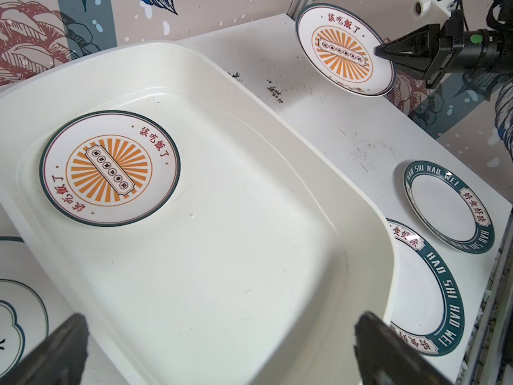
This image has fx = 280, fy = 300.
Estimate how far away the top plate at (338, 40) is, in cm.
43.0
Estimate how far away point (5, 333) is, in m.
0.27
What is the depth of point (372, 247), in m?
0.36
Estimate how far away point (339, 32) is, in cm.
45.9
